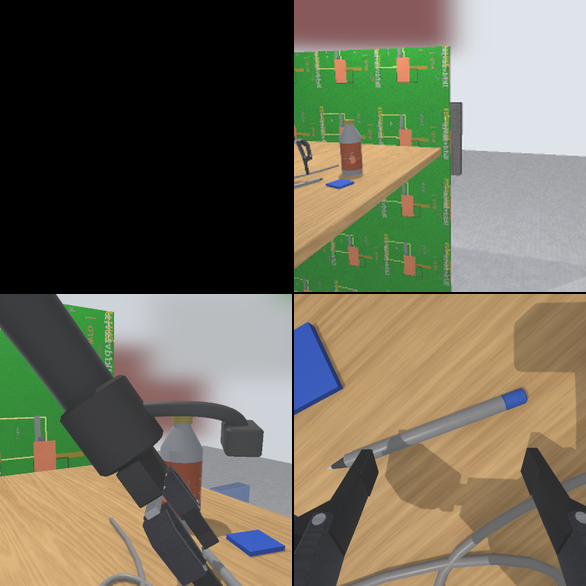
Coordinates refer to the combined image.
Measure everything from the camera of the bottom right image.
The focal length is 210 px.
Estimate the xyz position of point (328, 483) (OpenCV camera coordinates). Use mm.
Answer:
(-82, 31, 156)

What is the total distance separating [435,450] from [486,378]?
0.06 m

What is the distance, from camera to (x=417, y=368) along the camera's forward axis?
146mm

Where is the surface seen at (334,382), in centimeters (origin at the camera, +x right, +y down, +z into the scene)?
(-7.4, -4.1, 14.7)

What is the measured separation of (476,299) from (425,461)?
0.388 feet

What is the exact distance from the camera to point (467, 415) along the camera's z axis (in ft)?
0.43

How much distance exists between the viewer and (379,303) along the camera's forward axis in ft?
0.49

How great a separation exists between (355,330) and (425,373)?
6.2 centimetres

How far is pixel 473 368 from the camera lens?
5.54 inches

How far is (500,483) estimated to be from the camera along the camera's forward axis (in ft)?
0.46

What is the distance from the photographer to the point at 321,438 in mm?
156

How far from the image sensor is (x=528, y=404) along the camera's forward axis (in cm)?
13.6

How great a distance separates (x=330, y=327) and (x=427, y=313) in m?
0.07

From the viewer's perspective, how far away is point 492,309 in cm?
13.8

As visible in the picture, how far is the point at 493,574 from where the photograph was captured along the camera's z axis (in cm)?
14.2

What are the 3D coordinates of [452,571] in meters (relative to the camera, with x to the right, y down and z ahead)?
(0.009, 0.091, 0.146)
